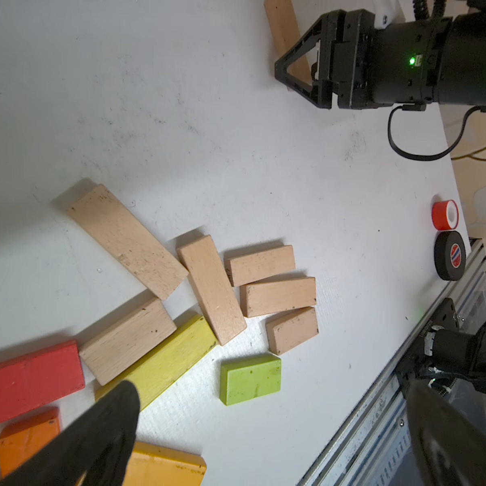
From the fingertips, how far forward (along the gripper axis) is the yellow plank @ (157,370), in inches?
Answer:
approx. 3 inches
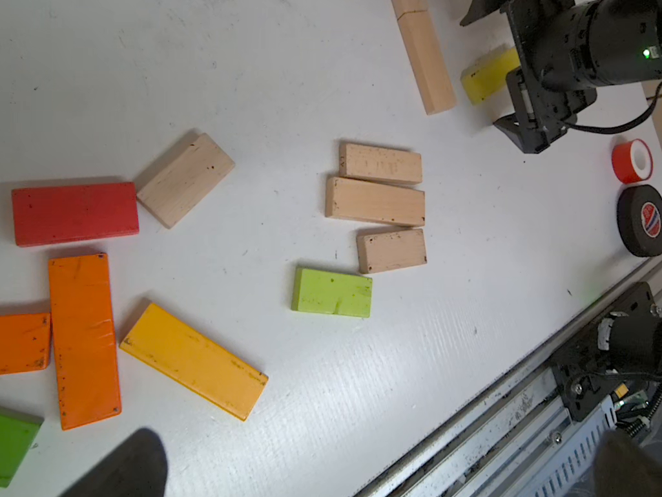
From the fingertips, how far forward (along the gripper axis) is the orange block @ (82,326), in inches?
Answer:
approx. 5 inches
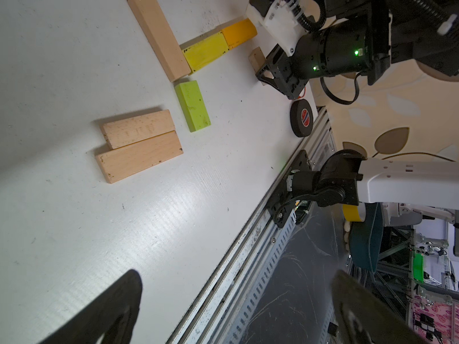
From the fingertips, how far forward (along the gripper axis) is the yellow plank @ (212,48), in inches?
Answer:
approx. 11 inches
